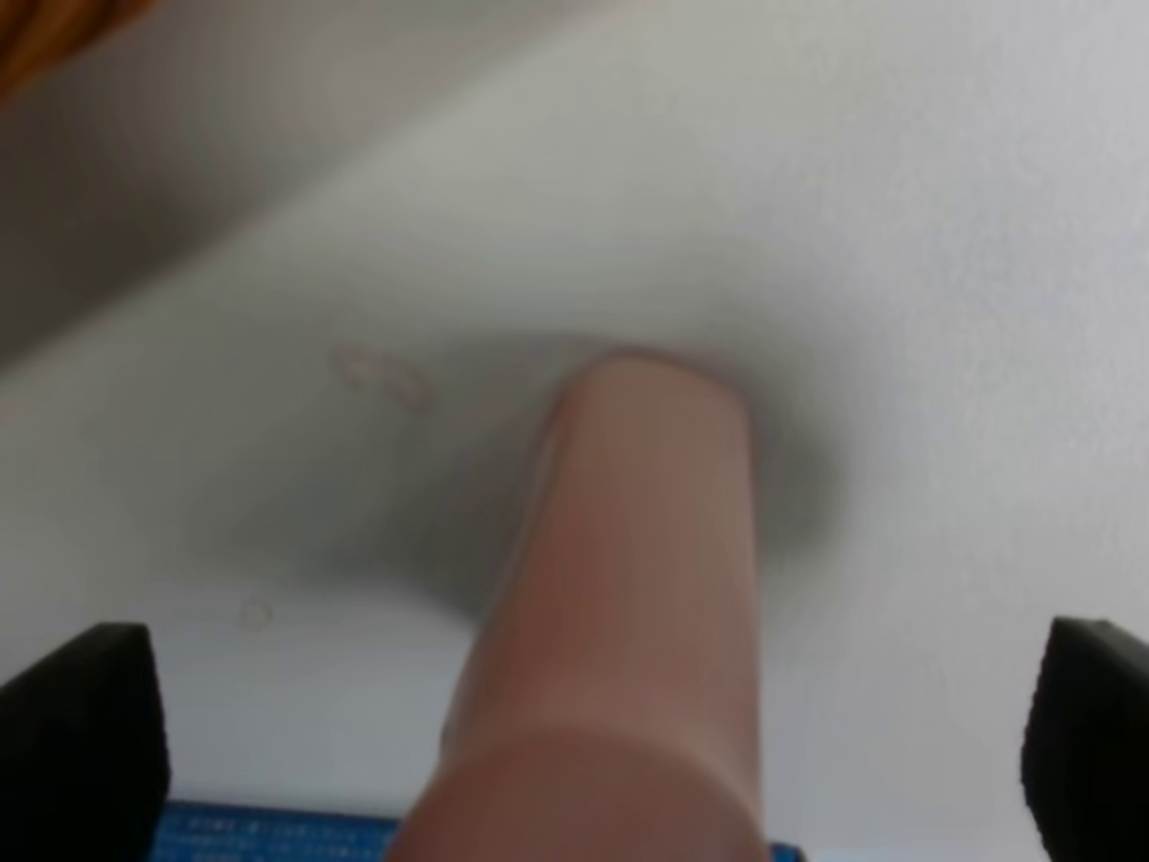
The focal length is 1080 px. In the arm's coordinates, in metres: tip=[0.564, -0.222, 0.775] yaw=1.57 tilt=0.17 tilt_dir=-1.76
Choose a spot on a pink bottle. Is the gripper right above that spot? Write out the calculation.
Pink bottle: at (620, 613)
Going straight down, the gripper lands at: (654, 519)
Offset right in the image: about 0.002 m
Offset up in the image: about 0.021 m, after correcting for the viewing angle (in raw pixels, the point is below the landing spot)
Image right, in the arm's axes = (cos(yaw), sin(yaw)) = (cos(1.57), sin(1.57)) = (0.001, 1.000)
Image up, in the arm's axes = (-sin(yaw), cos(yaw)) = (-1.000, 0.001)
Move = offset right * image right + offset up * image up = 0.002 * (0.001, 1.000) + 0.021 * (-1.000, 0.001) = (-0.021, 0.002) m
New position = tip + move = (0.564, -0.222) + (-0.021, 0.002) = (0.543, -0.220) m
Length of the move = sqrt((-0.021)^2 + 0.002^2) = 0.021 m
Lined up (within 0.02 m)? 0.021 >= 0.02, so no
